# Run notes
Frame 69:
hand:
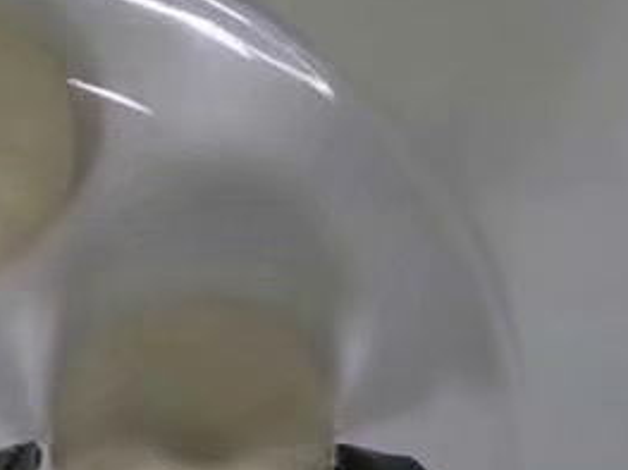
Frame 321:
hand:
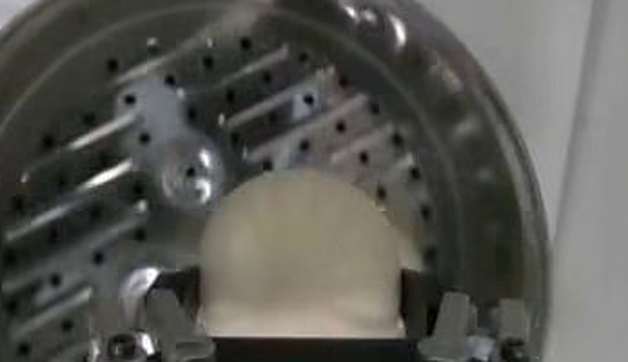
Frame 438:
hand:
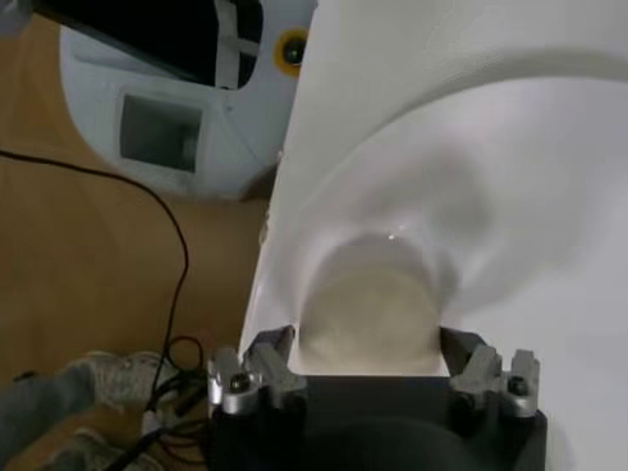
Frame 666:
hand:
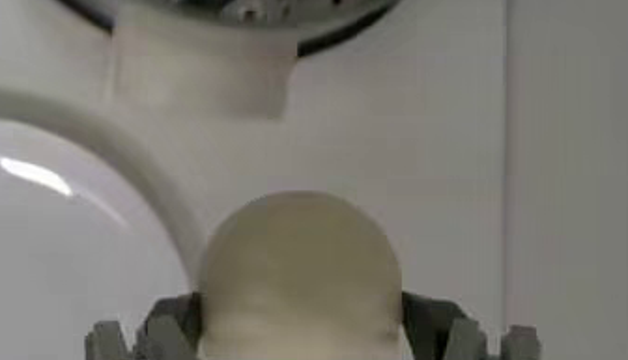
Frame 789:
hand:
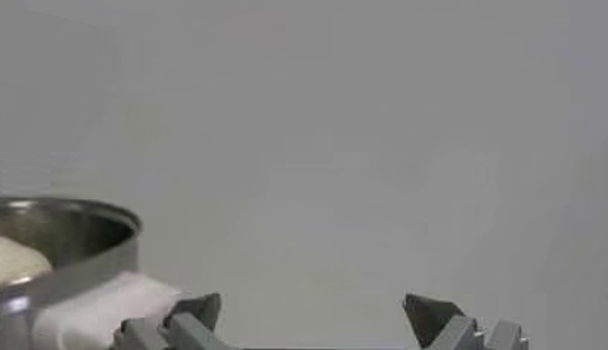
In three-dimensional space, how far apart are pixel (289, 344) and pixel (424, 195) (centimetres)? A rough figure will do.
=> 25 centimeters
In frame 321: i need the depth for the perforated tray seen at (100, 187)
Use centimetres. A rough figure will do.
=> 32 centimeters
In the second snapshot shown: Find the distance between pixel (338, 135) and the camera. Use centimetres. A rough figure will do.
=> 35 centimeters
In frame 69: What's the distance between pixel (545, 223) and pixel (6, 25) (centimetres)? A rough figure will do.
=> 19 centimeters
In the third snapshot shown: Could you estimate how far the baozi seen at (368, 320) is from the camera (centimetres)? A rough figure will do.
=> 23 centimeters
